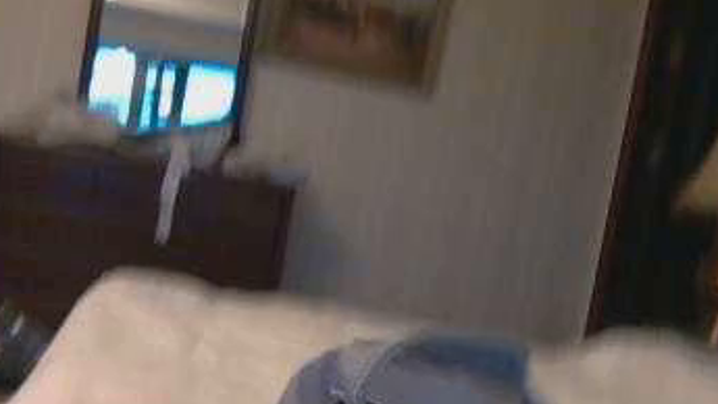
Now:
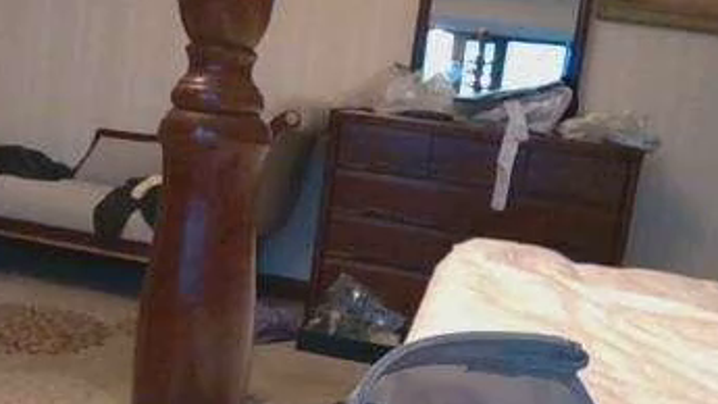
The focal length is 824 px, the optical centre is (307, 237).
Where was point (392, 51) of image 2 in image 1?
[58, 78]
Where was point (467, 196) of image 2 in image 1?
[132, 227]
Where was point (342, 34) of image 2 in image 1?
[5, 56]
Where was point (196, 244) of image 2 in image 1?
out of view
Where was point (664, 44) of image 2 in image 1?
[316, 87]
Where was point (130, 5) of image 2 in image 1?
out of view
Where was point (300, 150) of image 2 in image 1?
out of view
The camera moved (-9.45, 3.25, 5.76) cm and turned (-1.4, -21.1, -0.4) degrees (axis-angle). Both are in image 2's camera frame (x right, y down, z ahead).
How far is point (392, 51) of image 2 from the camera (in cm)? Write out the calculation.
In image 1: (58, 78)
Lens distortion: small
Corrected for the turn = (58, 78) rotated by (1.4, 21.1, 0.4) degrees = (369, 63)
Disparity in x = 369 - 392 = -23 px
Pixels from centre = 369 - 307 = 62 px
Depth = (focal length × move right - pixels from centre × move ahead) / disparity = (824 × (-9.45) - 62 × 5.76) / (-23) = (-7786.8 - 357.12) / (-23) = -8143.92 / (-23) = 354.1 cm
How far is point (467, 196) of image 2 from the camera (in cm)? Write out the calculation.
In image 1: (132, 227)
Lens distortion: small
Corrected for the turn = (132, 227) rotated by (1.4, 21.1, 0.4) degrees = (439, 207)
Disparity in x = 439 - 467 = -28 px
Pixels from centre = 439 - 307 = 132 px
Depth = (focal length × move right - pixels from centre × move ahead) / disparity = (824 × (-9.45) - 132 × 5.76) / (-28) = (-7786.8 - 760.32) / (-28) = -8547.12 / (-28) = 305.3 cm
